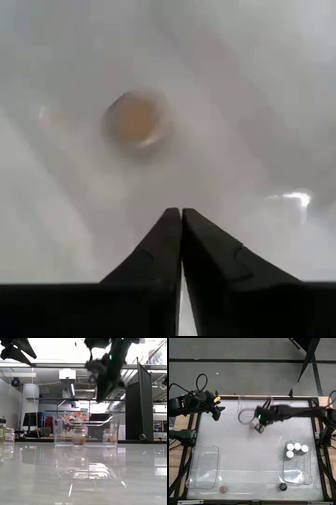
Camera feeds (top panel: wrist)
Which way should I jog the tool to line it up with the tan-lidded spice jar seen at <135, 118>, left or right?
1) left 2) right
1) left
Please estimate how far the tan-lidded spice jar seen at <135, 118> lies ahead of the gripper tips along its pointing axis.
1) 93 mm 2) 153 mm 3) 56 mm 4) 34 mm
2) 153 mm
